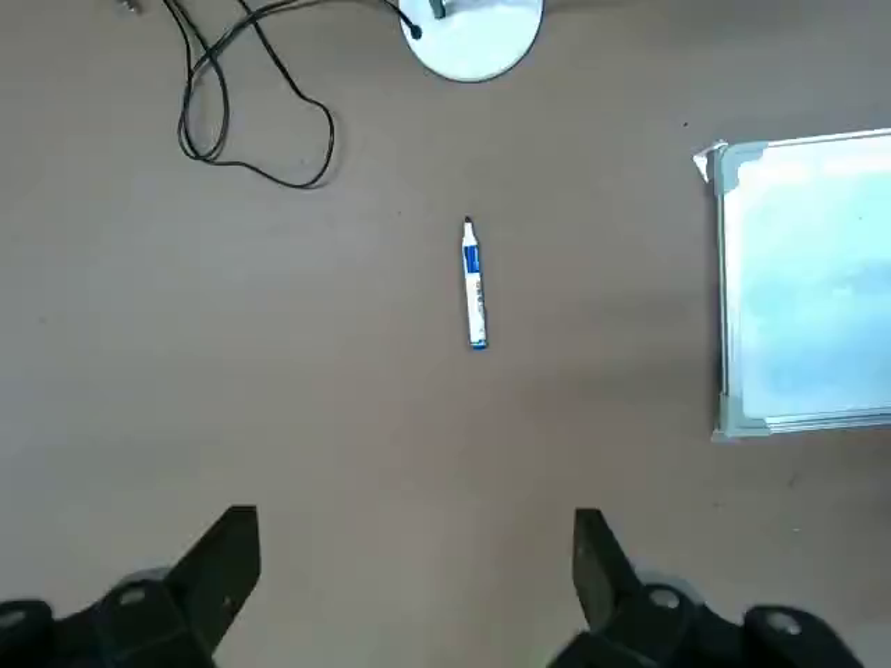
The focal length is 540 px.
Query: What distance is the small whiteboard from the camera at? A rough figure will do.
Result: 53 centimeters
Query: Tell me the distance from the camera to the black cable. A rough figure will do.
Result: 55 centimeters
